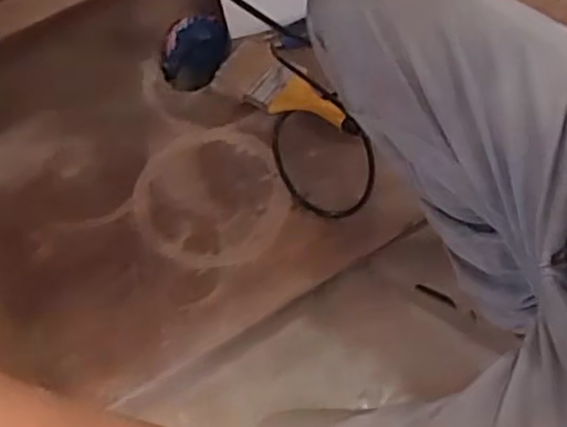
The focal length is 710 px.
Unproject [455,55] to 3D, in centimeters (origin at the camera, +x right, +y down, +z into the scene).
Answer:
(12.4, -11.3, 49.7)

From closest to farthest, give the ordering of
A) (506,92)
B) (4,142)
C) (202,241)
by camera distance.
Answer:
1. (506,92)
2. (202,241)
3. (4,142)

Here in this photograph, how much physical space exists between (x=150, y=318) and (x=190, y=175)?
0.165 metres

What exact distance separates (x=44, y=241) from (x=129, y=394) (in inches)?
7.64

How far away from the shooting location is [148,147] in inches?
33.56

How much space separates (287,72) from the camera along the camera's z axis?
82.4cm

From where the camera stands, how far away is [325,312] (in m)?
0.840

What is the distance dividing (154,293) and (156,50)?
31.5 cm

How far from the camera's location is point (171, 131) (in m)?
0.853

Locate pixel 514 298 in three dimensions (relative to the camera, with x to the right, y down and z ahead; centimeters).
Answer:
(22.1, 8.1, 67.1)

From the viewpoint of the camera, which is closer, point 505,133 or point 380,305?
point 505,133

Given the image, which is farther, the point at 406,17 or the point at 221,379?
the point at 221,379

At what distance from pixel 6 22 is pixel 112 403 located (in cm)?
52.5

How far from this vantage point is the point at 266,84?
83.5 centimetres

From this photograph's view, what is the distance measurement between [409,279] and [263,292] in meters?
0.166

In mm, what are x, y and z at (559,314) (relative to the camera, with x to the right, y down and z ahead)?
(172, 63, 432)

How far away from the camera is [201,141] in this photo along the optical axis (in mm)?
832

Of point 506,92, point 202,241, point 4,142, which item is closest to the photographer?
point 506,92

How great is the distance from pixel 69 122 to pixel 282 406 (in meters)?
0.414

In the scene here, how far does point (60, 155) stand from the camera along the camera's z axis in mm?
844

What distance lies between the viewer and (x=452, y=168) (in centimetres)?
52.1

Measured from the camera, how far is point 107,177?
82.8 centimetres

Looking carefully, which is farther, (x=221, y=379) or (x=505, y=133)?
(x=221, y=379)
